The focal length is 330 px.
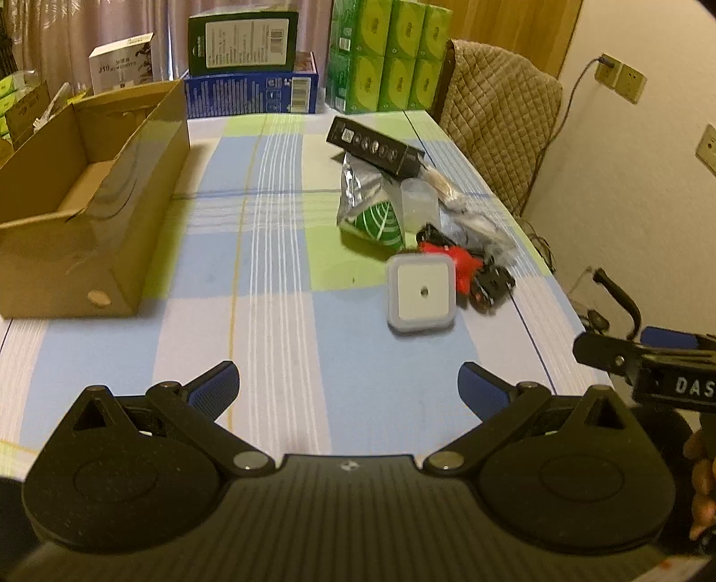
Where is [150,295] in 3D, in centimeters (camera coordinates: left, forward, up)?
(20.3, 29.6, -1.2)

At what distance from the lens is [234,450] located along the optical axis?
0.062 meters

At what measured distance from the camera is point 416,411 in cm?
25.8

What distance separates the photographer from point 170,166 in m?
0.381

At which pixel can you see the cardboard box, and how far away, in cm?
(90, 188), 39.0 cm

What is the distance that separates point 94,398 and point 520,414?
116 mm

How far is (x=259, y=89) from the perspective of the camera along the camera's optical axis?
21.43 inches

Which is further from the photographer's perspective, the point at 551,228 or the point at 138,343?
the point at 551,228

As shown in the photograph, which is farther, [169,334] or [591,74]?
[591,74]

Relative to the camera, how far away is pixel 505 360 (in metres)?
0.299

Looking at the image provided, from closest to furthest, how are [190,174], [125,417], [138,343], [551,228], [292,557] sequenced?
[292,557] < [125,417] < [138,343] < [190,174] < [551,228]

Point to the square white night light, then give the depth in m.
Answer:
(422,293), 0.291 m

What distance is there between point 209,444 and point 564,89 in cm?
115.6

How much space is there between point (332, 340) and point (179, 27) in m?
1.618

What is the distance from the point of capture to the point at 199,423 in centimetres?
7.0

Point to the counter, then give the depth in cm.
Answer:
(278, 269), 34.2 cm

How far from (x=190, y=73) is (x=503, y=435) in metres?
0.690

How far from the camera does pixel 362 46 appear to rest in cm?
52.1

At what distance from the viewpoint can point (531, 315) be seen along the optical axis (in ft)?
1.115

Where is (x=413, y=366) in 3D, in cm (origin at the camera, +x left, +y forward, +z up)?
(-5.6, 28.5, -7.4)
